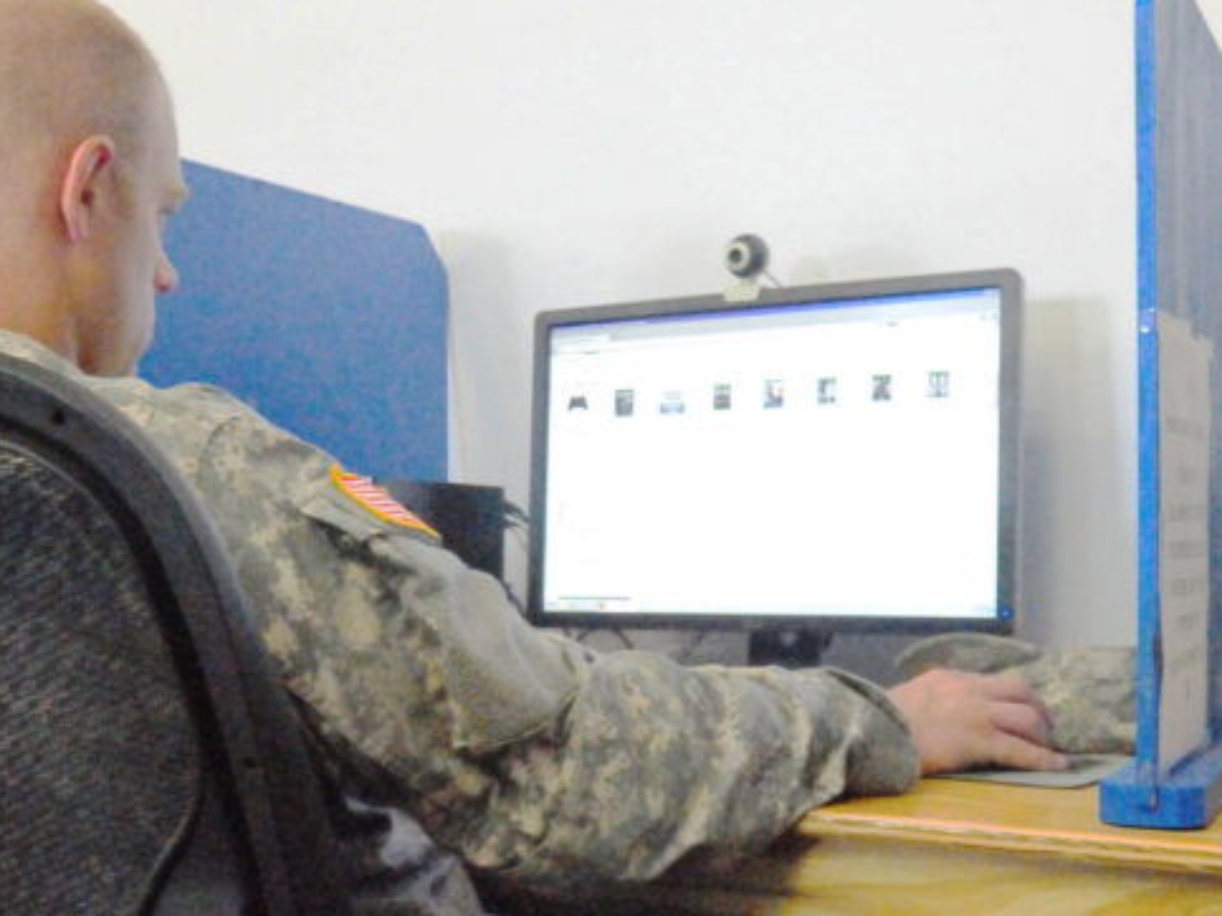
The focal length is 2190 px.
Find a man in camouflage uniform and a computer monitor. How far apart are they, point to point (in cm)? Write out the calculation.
Man in camouflage uniform: pixel (479, 757), depth ≈ 146.6 cm
Computer monitor: pixel (780, 461), depth ≈ 223.1 cm
Difference across the image ≈ 38.5 cm
Depth difference = 223.1 − 146.6 = 76.5 cm
Distance = √(difference across the image² + depth difference²) = √(38.5² + 76.5²) = 85.6 cm
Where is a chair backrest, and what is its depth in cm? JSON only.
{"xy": [8, 854], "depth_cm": 137.9}
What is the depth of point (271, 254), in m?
2.464
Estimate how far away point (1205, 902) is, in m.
1.458
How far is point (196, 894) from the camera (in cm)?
130.9
